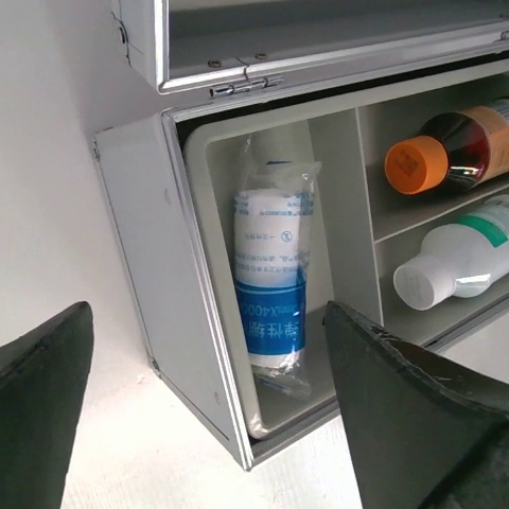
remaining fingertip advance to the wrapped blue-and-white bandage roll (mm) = 46
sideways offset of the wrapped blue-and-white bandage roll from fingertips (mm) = right by 28
